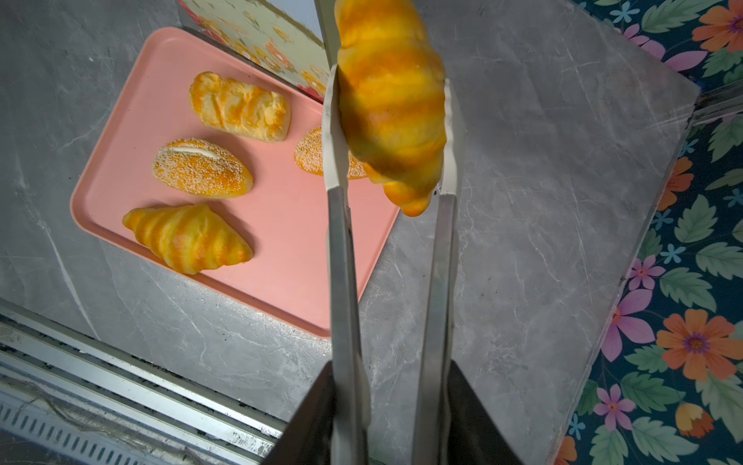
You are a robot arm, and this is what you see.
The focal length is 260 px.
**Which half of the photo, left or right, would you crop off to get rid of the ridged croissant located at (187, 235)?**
Left.

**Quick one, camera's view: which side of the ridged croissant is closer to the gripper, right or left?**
Right.

